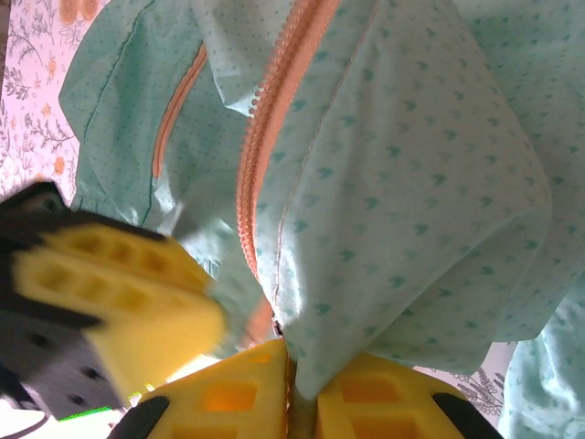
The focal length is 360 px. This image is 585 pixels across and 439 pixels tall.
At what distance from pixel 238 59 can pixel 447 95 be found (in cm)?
15.8

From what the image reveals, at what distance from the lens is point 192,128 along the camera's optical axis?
0.234 metres

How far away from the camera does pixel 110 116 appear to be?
23.9cm

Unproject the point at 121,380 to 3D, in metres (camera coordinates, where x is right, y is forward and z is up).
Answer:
(-0.053, 0.107, -0.049)

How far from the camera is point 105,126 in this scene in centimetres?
23.9

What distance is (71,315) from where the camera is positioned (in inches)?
3.93

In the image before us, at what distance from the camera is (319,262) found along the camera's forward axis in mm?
67

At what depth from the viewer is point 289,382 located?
0.072 meters

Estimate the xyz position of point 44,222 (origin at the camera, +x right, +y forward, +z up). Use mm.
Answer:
(-90, 126, -1)

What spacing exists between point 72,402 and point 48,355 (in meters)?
0.023

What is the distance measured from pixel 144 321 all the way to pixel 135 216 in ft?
0.516

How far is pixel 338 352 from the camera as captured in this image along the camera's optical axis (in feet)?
0.222

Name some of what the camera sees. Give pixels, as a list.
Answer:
- zipper teeth (258, 133)

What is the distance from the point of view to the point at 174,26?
0.258m

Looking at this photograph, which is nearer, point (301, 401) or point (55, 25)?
point (301, 401)

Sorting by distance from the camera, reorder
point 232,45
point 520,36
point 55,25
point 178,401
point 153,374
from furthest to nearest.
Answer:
point 55,25
point 232,45
point 520,36
point 153,374
point 178,401

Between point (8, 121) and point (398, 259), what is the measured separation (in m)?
0.562

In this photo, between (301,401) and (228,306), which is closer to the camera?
(301,401)
